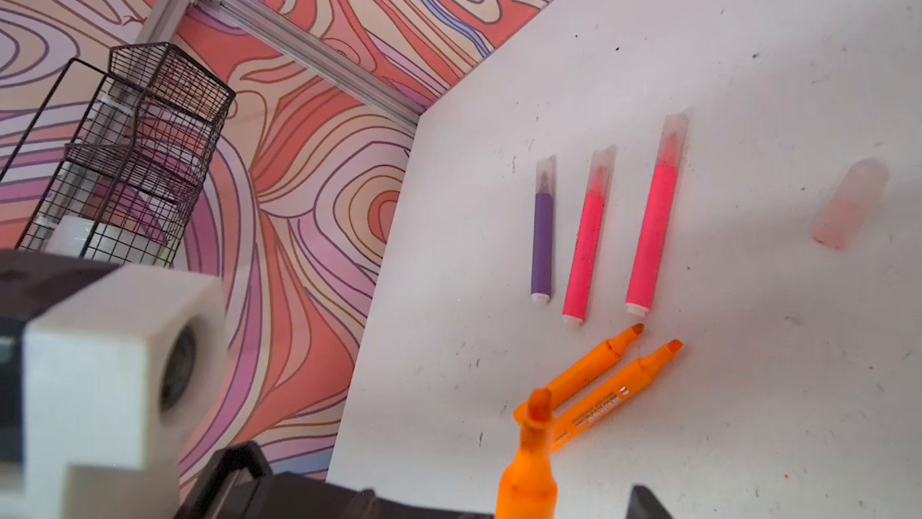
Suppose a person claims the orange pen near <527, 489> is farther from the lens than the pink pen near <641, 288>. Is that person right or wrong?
wrong
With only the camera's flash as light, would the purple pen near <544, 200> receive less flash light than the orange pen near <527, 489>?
yes
